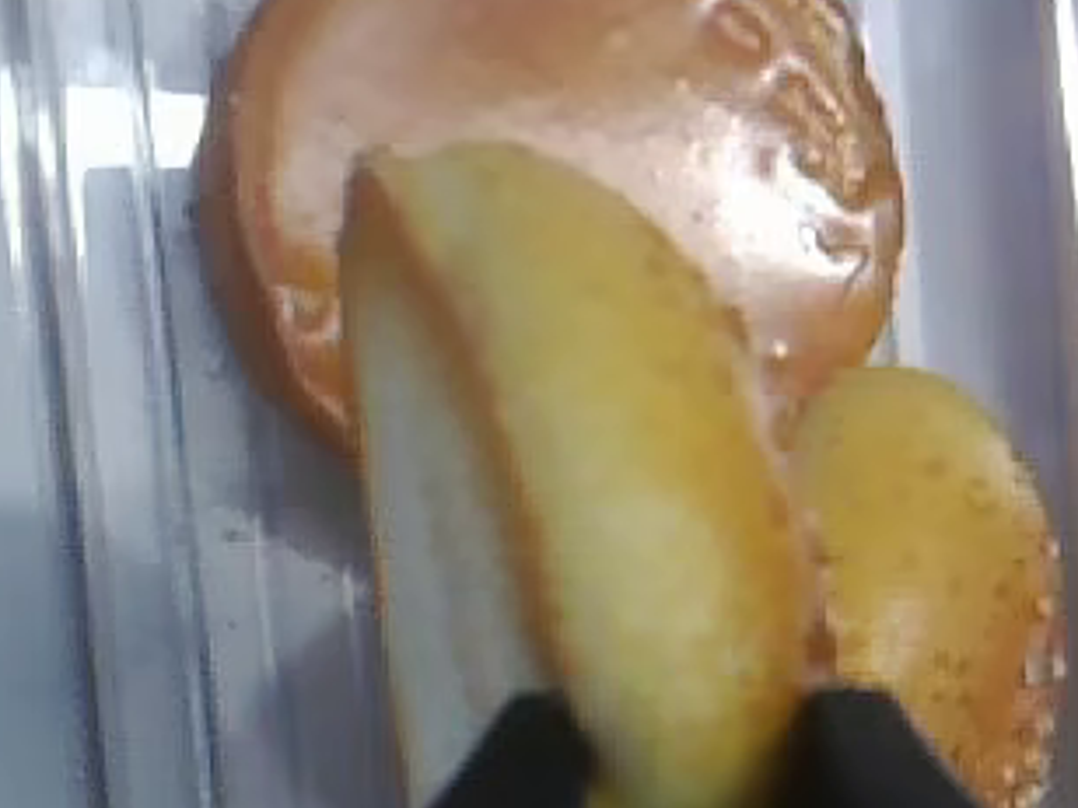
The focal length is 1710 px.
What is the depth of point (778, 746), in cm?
11.0
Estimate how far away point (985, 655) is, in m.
0.202
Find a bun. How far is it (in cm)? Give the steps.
Pixel: (586, 12)
Edge pixels: (199, 163), (876, 100)
Apparent size = sqrt((876 - 199)^2 + (163 - 100)^2) = 680 px
Physical size ≈ 9.2 cm
Distance from the camera = focal length * physical size / apparent size = 1710 * 9.2 / 680 = 23.1 cm
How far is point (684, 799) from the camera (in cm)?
10.7
